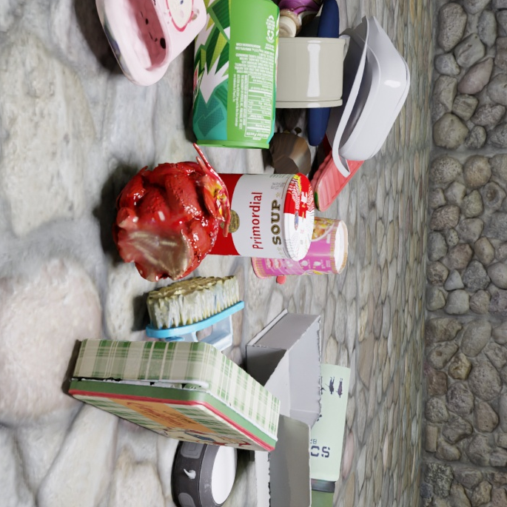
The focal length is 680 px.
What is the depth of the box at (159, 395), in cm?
58.2
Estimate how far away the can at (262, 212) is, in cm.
69.0
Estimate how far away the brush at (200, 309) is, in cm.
64.8
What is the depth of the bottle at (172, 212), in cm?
56.9
